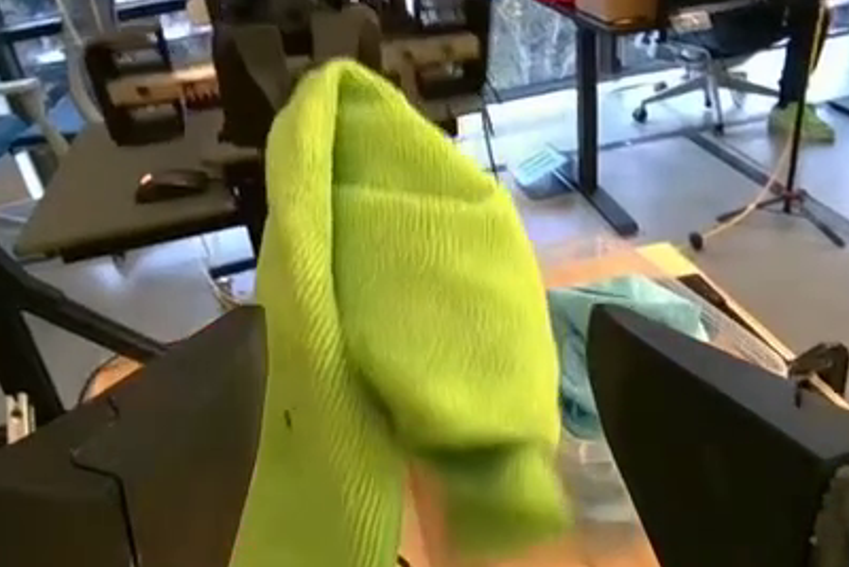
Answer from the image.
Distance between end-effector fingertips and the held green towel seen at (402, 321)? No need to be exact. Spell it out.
four centimetres
